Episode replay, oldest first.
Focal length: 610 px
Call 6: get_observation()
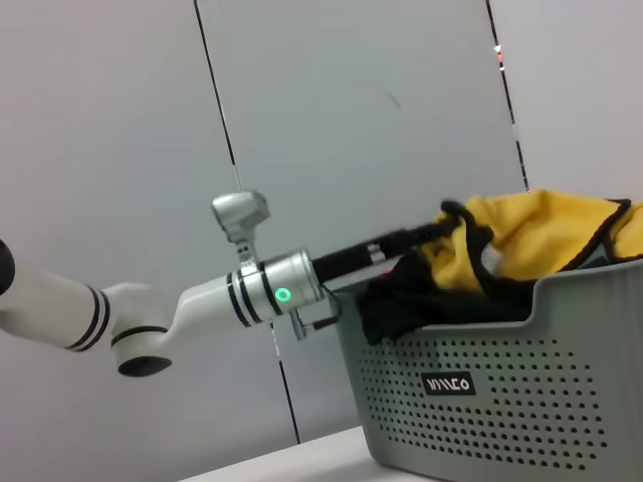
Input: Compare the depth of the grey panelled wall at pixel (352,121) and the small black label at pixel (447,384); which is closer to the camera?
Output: The small black label is nearer.
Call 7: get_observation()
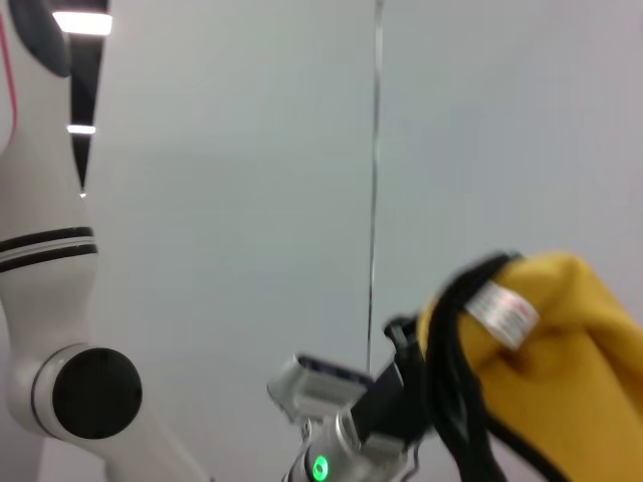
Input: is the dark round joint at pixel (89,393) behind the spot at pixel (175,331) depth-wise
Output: no
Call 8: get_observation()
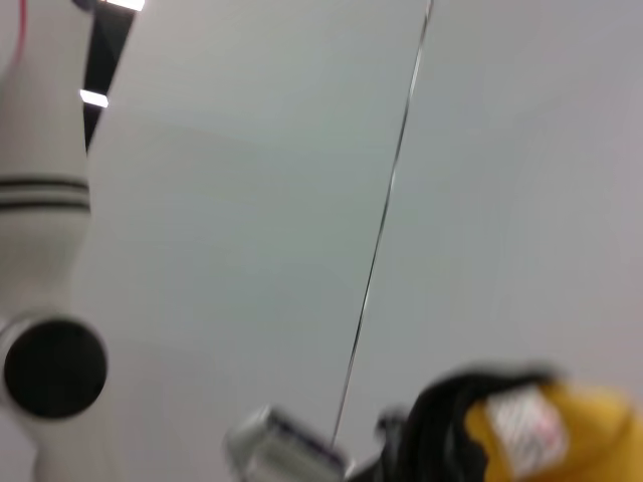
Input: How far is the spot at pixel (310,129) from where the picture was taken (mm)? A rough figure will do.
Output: Estimated at 831 millimeters.
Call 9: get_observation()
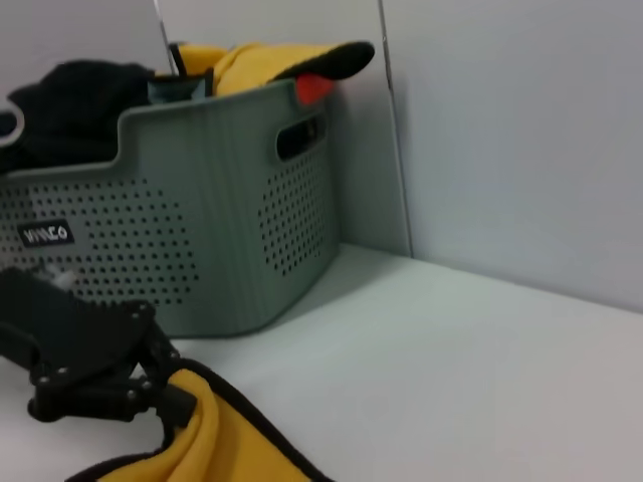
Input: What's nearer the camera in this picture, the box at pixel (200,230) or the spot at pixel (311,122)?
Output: The box at pixel (200,230), it seems.
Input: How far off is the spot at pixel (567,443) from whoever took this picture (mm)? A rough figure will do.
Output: Roughly 337 millimeters from the viewpoint.
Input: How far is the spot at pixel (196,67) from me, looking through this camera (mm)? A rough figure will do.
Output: It's roughly 584 millimeters from the lens.
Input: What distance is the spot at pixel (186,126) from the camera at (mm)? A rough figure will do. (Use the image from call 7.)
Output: The spot at pixel (186,126) sits about 861 millimeters away.
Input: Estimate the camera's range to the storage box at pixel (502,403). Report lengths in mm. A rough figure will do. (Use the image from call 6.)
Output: About 513 millimeters from the camera.
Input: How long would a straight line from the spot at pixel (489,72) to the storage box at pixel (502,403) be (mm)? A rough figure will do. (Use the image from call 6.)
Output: Roughly 533 millimeters in a straight line.
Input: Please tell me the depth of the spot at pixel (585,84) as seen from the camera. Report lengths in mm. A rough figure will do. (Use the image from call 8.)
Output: Maybe 890 millimeters.
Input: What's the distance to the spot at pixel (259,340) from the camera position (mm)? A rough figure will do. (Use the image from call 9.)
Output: Close to 498 millimeters.
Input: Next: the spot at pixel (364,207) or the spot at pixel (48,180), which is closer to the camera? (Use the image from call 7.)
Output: The spot at pixel (48,180) is in front.
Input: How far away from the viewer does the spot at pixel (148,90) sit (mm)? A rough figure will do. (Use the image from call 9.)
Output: I'd say 555 millimeters.
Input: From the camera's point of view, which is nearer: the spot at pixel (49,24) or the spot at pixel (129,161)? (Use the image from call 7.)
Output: Going with the spot at pixel (49,24).
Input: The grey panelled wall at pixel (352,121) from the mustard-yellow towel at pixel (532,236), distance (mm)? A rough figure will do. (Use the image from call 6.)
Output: I'd say 349 millimeters.
